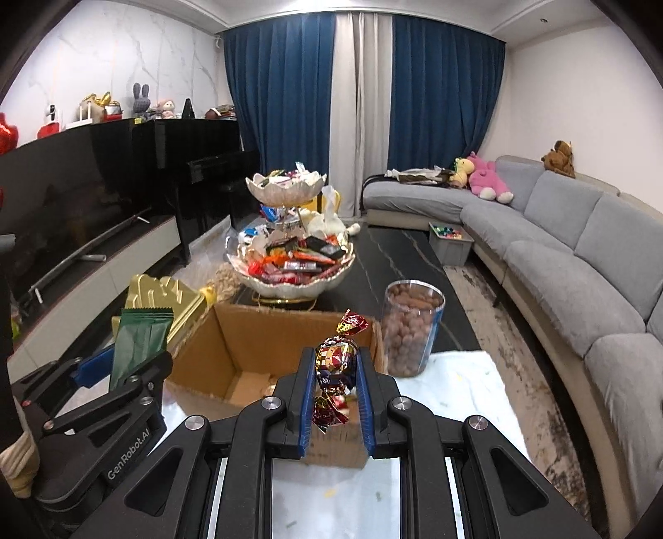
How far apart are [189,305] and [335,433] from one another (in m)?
0.34

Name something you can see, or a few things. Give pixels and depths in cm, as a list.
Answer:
- green packet (140, 344): 14.2 cm

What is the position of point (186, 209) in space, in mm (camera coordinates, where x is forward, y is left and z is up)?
(1560, 1071, 549)

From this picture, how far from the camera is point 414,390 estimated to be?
38.7 centimetres

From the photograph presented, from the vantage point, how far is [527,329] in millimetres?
1056

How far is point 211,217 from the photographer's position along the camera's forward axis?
75.86 inches

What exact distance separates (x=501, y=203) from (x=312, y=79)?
210.7 cm

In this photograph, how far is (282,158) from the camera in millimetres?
2321

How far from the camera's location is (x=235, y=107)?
82.64 inches

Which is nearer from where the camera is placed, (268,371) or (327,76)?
(268,371)

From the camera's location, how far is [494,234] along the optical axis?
1.21 meters

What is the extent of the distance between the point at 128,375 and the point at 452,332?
0.56 meters

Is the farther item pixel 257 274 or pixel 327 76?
pixel 327 76

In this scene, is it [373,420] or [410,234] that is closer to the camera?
[373,420]

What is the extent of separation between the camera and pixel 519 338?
1010 millimetres

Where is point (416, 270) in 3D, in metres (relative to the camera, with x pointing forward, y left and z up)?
(0.753, -0.248, 0.047)

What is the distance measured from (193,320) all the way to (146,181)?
1.65m

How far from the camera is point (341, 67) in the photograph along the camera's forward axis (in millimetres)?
1785
